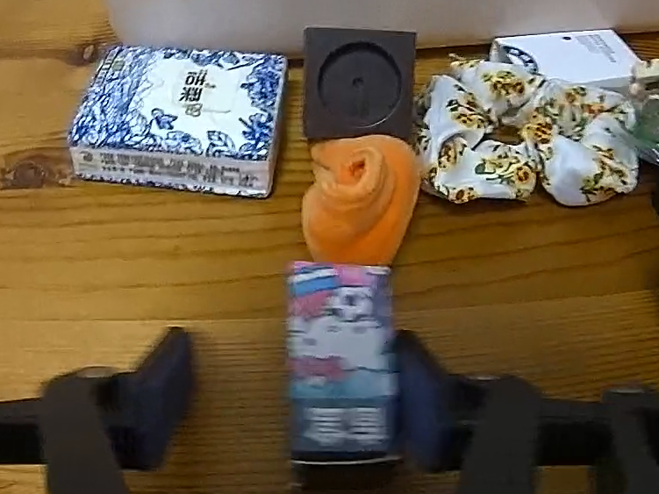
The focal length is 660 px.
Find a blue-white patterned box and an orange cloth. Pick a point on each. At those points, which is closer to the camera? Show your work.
Blue-white patterned box: at (161, 117), depth ≈ 18.9 cm
Orange cloth: at (357, 211), depth ≈ 15.2 cm
Depths: 15.2 < 18.9
Closer: orange cloth
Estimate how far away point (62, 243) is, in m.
0.186
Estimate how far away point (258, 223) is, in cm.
19.3
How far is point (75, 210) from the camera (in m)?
0.194
